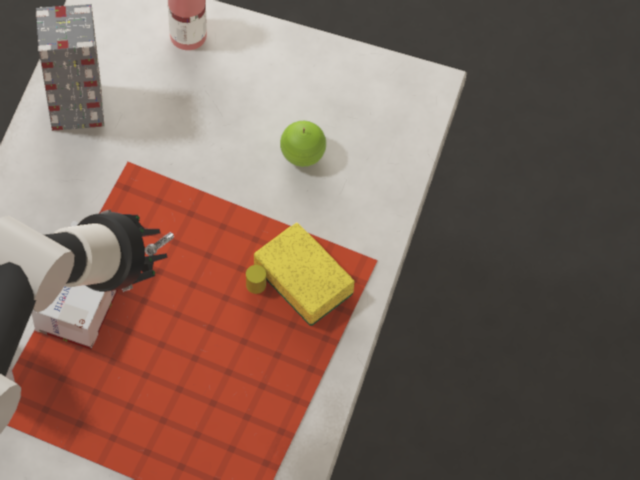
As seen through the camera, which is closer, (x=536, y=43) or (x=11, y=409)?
(x=11, y=409)

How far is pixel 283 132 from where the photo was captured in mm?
2698

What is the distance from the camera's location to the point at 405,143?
2742 millimetres

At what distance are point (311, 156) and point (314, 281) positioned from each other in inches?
6.93

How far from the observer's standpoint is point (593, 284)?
11.831 ft

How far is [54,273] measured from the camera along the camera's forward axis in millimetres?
2138

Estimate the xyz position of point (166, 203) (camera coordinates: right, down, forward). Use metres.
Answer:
(-0.194, -0.046, 2.688)

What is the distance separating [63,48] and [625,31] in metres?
1.550

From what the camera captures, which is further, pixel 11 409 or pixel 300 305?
pixel 300 305

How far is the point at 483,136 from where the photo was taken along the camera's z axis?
3.737m

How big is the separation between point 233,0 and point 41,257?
1796mm

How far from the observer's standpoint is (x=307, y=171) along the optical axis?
2.719m

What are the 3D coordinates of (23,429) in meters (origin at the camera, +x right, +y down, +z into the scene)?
(-0.355, 0.227, 2.538)

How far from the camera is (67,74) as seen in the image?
2622 millimetres

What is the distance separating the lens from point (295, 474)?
2524 mm

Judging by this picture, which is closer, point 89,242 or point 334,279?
point 89,242

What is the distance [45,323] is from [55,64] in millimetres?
318
